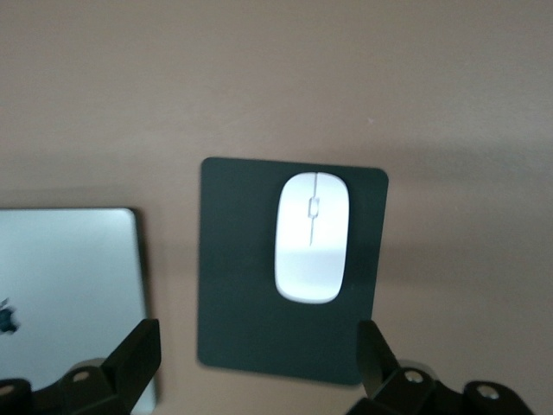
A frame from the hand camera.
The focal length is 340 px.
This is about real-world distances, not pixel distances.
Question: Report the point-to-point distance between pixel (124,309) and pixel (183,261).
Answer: 7.5 cm

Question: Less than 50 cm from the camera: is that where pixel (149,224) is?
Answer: yes

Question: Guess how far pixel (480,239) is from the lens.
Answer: 28.3 cm

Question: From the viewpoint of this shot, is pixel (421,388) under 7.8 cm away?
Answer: no

